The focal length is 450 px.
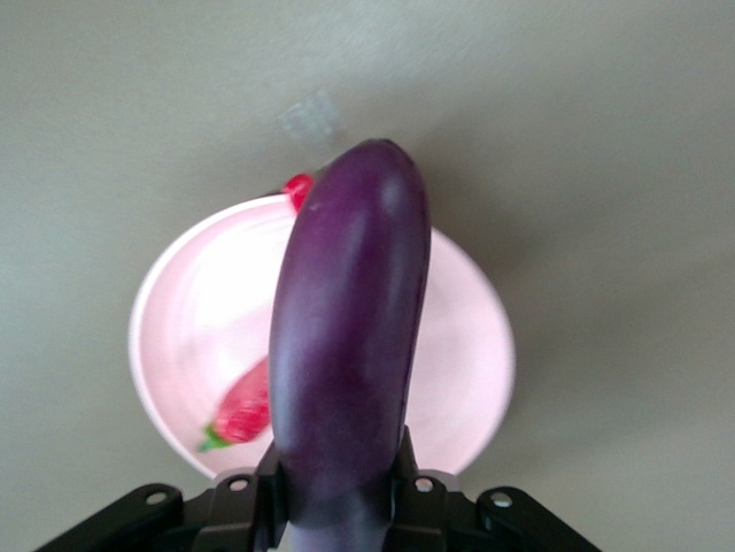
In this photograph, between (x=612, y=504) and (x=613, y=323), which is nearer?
(x=613, y=323)

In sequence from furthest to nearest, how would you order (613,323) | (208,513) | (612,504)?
(612,504) > (613,323) > (208,513)

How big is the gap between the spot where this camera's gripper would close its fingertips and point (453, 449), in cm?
13.1

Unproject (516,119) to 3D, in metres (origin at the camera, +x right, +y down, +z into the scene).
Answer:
(0.068, -0.076, 0.208)

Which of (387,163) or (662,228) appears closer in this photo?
(387,163)

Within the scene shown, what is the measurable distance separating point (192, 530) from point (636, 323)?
0.245 m

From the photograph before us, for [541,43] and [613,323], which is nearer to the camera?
[541,43]

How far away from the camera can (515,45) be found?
0.640ft

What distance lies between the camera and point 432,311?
9.68 inches

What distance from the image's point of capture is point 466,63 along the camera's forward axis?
0.199 m

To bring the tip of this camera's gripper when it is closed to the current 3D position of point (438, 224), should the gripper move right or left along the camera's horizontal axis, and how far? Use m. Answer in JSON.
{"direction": "right", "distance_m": 0.045}

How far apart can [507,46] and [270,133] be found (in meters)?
0.115

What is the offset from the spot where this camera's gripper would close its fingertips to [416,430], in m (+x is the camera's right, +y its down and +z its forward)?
(0.039, 0.031, 0.113)

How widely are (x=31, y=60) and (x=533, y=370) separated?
0.997ft

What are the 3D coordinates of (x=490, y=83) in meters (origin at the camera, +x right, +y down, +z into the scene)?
(0.055, -0.090, 0.202)

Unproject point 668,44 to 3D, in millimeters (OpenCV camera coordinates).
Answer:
(130, -103, 193)

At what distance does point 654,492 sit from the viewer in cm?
30.7

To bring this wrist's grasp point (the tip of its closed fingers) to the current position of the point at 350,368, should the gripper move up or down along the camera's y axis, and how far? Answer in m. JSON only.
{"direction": "up", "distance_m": 0.041}

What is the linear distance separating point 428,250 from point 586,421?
0.738 ft

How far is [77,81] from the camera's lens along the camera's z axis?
0.676 feet

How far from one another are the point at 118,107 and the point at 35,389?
19.4 cm

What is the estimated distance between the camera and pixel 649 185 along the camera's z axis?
21.9 centimetres

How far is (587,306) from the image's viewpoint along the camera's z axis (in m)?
0.248

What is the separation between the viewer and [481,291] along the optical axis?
0.227 metres

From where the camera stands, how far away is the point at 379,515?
0.406 feet

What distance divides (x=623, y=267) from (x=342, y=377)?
0.194 meters

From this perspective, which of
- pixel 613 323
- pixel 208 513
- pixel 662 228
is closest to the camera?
pixel 208 513
